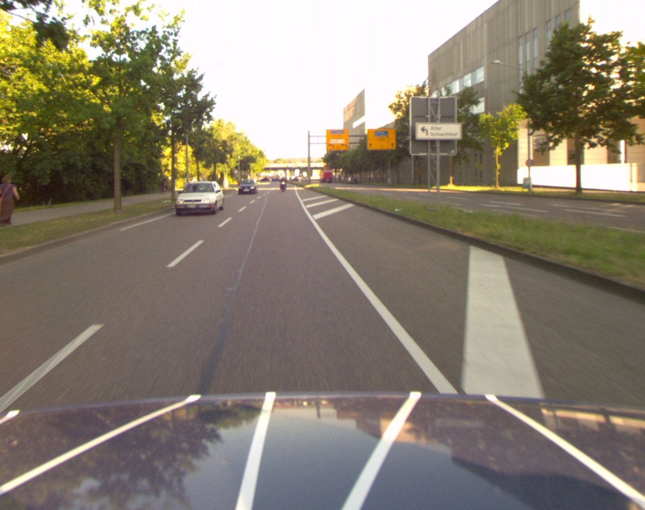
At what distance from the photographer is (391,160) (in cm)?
7486

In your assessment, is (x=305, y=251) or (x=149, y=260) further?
(x=305, y=251)

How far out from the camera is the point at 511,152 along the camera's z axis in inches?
1937

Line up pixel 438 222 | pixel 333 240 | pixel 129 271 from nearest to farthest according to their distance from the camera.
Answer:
pixel 129 271, pixel 333 240, pixel 438 222

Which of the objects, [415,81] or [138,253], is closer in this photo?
[138,253]

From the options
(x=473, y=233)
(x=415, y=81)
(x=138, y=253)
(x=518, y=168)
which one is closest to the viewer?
(x=138, y=253)

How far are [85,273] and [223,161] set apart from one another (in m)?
40.4

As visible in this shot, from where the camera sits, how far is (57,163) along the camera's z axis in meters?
21.9

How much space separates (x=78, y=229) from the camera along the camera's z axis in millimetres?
12149

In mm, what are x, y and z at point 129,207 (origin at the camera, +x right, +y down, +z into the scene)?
(-10335, -2482, 21597)

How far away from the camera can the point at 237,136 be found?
172ft

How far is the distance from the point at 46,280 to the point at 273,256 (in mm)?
4175

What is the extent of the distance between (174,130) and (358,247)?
63.0ft

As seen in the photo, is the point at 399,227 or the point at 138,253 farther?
the point at 399,227

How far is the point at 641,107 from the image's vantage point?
25.7 m

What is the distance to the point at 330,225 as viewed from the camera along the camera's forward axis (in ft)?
46.2

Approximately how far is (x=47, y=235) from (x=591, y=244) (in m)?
12.9

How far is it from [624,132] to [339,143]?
37212mm

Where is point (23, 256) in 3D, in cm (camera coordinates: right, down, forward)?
(-611, 7, 818)

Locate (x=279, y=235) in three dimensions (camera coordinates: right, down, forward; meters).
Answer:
(-1.24, -0.54, 11.79)

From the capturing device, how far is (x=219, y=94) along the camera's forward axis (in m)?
24.4

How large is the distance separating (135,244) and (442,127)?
10368 millimetres

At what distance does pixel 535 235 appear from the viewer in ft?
33.4
